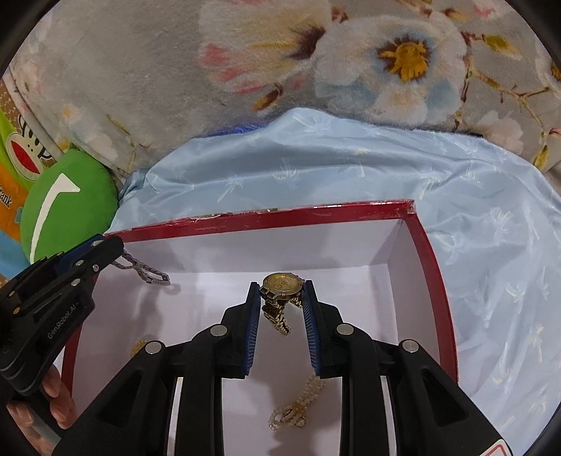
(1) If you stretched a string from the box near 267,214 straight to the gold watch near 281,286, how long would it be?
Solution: Just about 6.3 cm.
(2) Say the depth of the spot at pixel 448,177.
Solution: It's 20.3 cm away.
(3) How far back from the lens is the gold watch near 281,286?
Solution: It's 11.7 cm away.
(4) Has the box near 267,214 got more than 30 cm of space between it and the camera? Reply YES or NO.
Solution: NO
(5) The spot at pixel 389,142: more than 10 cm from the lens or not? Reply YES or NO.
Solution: YES
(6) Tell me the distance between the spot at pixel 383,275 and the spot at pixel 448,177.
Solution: I'd say 15.3 cm.
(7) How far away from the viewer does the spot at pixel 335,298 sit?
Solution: The spot at pixel 335,298 sits about 19.7 cm away.
